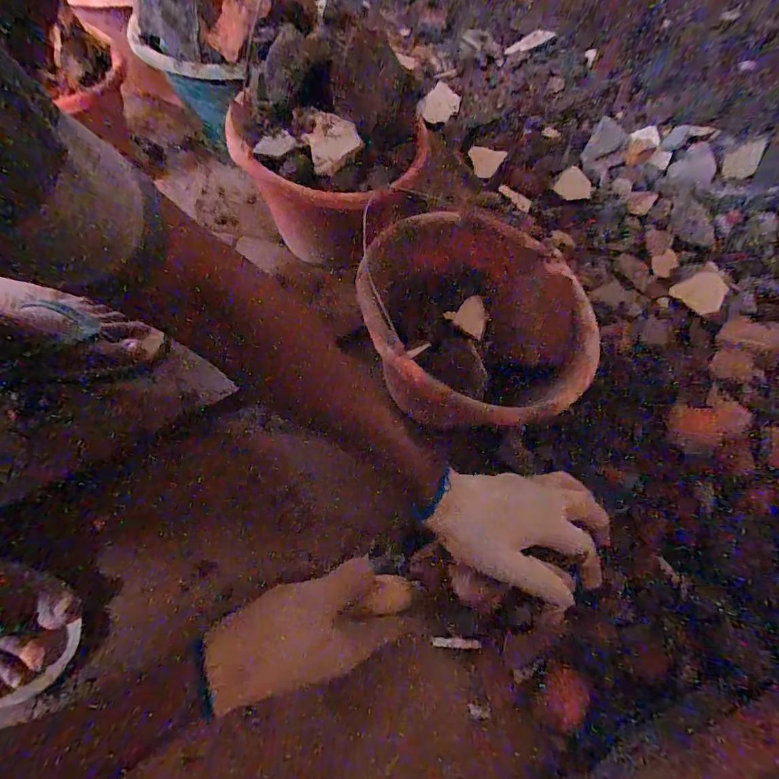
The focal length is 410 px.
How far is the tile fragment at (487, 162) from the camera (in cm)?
71.6
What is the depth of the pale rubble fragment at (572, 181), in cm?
66.9
